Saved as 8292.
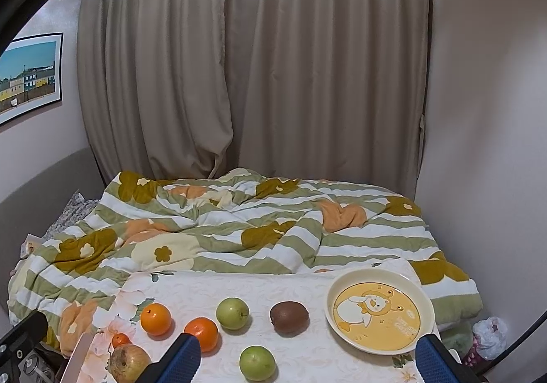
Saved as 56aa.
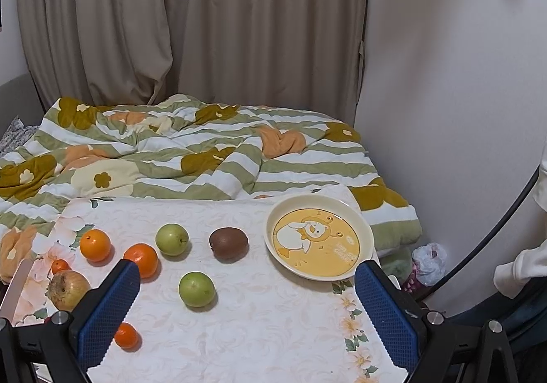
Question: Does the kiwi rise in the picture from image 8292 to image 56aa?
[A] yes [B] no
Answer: [A] yes

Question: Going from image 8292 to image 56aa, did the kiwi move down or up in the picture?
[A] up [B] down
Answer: [A] up

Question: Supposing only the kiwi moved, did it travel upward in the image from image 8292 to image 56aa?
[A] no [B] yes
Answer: [B] yes

